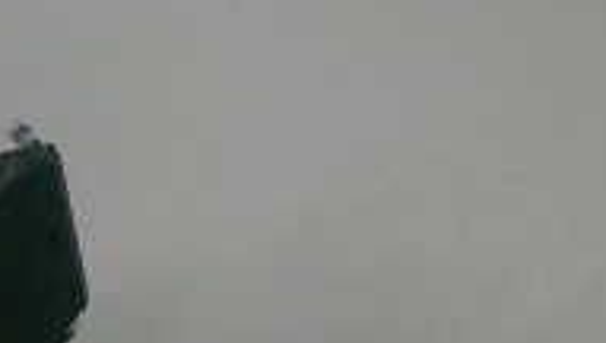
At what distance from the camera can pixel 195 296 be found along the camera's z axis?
0.490ft

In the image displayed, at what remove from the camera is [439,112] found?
0.671 feet

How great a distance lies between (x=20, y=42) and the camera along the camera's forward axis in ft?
0.685

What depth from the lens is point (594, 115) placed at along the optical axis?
210mm

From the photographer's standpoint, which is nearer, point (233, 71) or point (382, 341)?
point (382, 341)

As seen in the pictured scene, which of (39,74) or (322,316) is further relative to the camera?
(39,74)

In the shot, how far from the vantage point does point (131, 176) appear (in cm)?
17.4

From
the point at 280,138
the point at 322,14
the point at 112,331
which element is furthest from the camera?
the point at 322,14

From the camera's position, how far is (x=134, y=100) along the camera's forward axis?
0.640 feet

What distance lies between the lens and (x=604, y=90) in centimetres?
22.2

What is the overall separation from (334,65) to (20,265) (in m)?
0.150

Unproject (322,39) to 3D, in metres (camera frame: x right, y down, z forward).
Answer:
(0.007, -0.042, 0.226)

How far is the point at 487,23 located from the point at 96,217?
152 mm

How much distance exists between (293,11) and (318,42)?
19mm

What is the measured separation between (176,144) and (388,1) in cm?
10.6

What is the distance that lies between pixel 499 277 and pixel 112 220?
3.59 inches

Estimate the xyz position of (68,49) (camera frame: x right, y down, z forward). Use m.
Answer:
(-0.066, -0.034, 0.209)

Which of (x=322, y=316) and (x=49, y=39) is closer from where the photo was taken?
(x=322, y=316)

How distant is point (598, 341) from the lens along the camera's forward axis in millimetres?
149

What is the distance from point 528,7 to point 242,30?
11.0cm

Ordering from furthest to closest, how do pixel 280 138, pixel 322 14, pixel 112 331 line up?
pixel 322 14
pixel 280 138
pixel 112 331

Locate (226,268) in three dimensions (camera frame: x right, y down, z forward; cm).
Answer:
(-1.6, 2.2, 15.6)

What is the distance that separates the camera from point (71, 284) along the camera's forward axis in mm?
87
